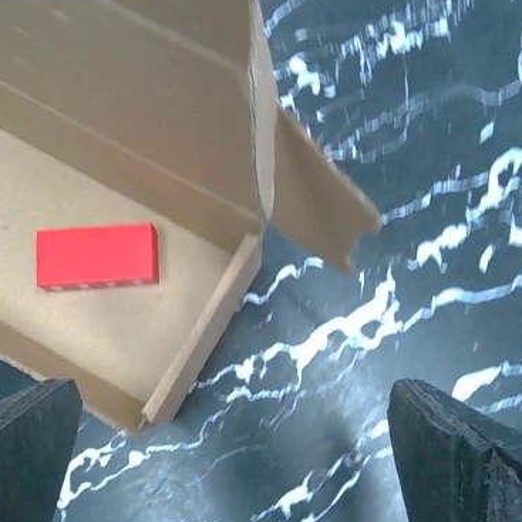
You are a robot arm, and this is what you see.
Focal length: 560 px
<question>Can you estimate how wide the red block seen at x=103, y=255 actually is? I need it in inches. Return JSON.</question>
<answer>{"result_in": 1}</answer>
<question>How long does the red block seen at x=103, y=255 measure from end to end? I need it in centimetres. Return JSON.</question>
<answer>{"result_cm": 6}</answer>
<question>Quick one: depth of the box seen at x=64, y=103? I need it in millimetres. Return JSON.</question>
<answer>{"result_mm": 230}</answer>
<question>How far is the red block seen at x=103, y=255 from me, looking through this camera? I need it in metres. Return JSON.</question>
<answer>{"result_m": 0.27}</answer>
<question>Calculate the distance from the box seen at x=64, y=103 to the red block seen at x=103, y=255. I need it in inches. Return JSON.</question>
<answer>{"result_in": 3}</answer>
